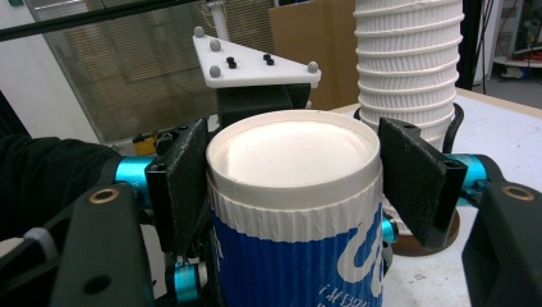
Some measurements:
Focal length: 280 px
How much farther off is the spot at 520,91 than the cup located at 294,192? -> 197 cm
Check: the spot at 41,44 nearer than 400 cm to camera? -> yep
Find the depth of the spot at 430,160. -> 8 cm
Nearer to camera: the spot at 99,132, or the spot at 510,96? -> the spot at 510,96
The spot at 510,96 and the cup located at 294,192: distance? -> 263 cm
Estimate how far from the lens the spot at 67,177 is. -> 30 cm
